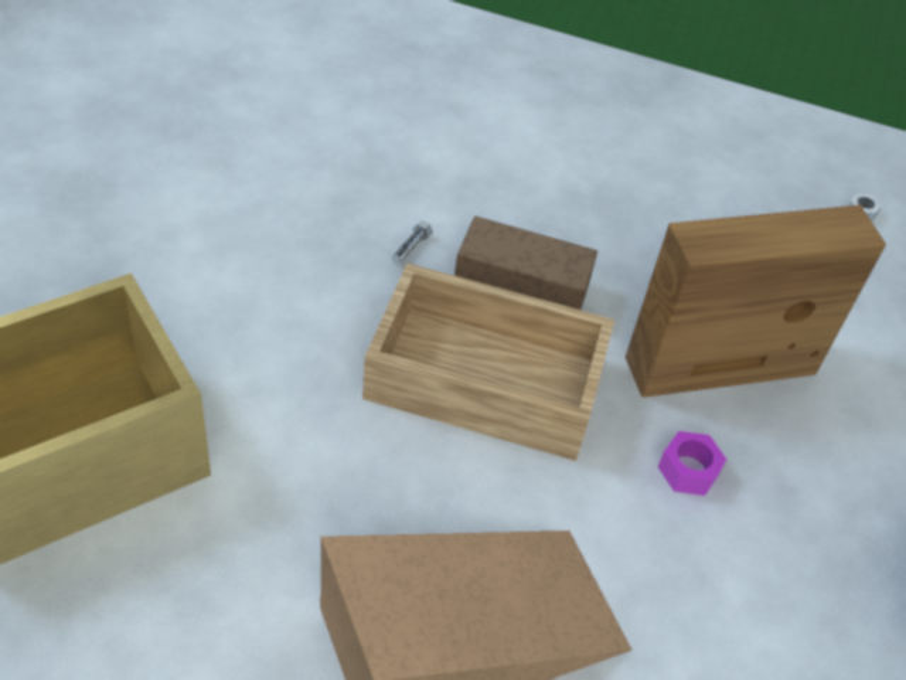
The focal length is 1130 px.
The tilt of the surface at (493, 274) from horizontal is 90°.
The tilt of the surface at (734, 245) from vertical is 90°.
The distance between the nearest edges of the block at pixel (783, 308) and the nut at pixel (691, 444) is 3.1 centimeters.
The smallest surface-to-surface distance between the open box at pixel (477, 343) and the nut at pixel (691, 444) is 3.7 centimeters.
